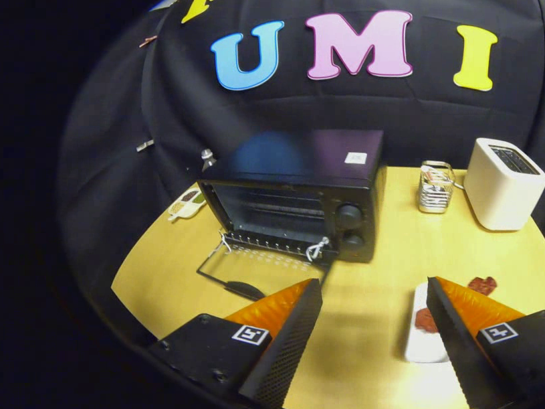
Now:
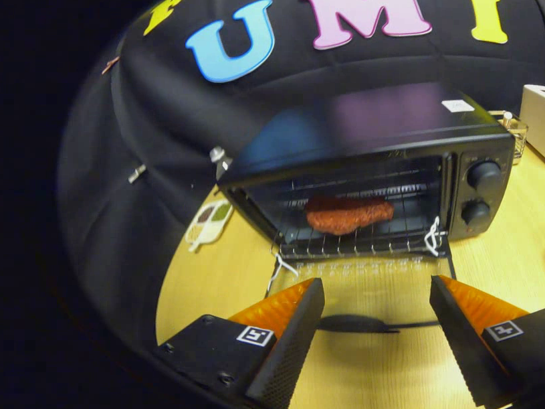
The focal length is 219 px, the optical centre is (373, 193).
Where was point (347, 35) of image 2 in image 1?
[336, 69]
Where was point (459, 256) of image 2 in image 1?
[343, 273]
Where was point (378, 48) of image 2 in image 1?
[361, 85]
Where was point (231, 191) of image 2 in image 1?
[204, 185]
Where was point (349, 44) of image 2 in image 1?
[336, 78]
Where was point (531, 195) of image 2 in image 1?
[437, 241]
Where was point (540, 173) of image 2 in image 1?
[461, 224]
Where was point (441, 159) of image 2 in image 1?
[319, 196]
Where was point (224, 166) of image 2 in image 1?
[209, 163]
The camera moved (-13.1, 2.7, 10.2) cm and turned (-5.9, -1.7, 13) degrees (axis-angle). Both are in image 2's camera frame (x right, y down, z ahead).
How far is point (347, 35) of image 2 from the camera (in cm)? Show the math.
In image 1: (336, 69)
Lens distortion: too large to triangulate
Depth by eye ≈ 45.8 cm
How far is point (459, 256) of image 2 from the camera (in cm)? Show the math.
In image 1: (343, 273)
Lens distortion: too large to triangulate
Depth by eye ≈ 27.2 cm
